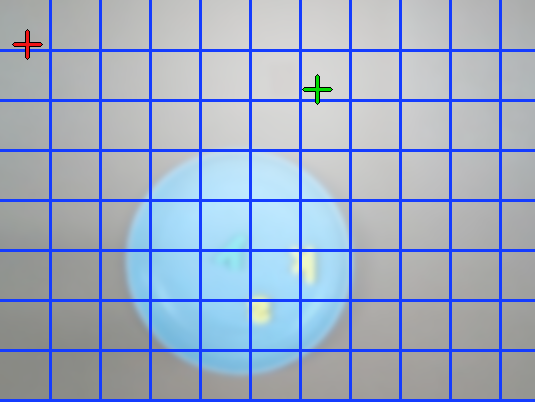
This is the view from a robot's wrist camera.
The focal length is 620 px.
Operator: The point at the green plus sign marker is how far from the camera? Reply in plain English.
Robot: The range from the camera to the point at the green plus sign marker is 0.55m.
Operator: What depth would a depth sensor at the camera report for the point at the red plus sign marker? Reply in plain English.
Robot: The point at the red plus sign marker appears at a camera distance of 0.57m.
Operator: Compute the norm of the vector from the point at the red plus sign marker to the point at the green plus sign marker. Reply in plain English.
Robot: Going straight from the point at the red plus sign marker to the point at the green plus sign marker covers 0.27m.
